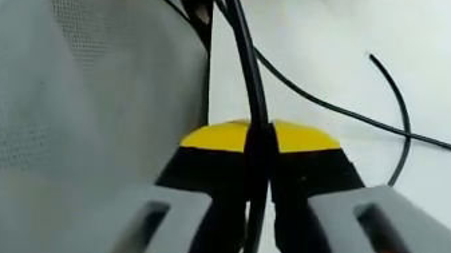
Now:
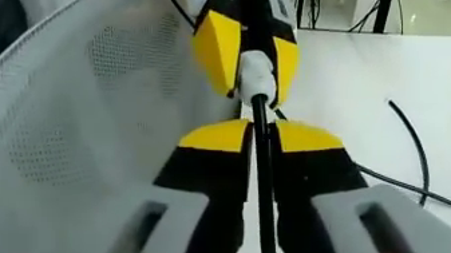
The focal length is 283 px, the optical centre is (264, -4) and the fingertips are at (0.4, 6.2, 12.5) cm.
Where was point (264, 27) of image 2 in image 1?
out of view
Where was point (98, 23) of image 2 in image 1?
out of view
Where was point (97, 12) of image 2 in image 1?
out of view
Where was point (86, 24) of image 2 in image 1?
out of view
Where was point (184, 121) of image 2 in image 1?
[153, 87]
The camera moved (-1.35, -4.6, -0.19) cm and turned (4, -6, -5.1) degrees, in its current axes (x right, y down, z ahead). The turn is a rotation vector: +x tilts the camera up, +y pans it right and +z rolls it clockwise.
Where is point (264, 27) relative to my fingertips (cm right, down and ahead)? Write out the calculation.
Same point in image 1: out of view, so can't triangulate
Depth by eye ≈ 19.2 cm
Right of the camera = (x − centre x) × depth ÷ focal length = (264 − 264) × 19.2 ÷ 283 = 0.0 cm
Down from the camera = (y − centre y) × depth ÷ focal length = (27 − (-4)) × 19.2 ÷ 283 = 2.1 cm
From the fingertips = (right, down, depth) − fingertips = (0.0, 2.1, 19.2) − (0.4, 6.2, 12.5) = (-0.4, -4.1, 6.7) cm
Between the fingers? no
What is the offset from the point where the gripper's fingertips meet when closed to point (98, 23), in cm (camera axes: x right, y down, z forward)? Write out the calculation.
Same point in image 1: out of view, so can't triangulate
Depth by eye ≈ 21.6 cm
Right of the camera ≈ -14.5 cm
Down from the camera ≈ 2.4 cm
From the fingertips = (right, down, depth) − fingertips = (-14.5, 2.4, 21.6) − (0.4, 6.2, 12.5) = (-14.9, -3.8, 9.1) cm
Between the fingers? no
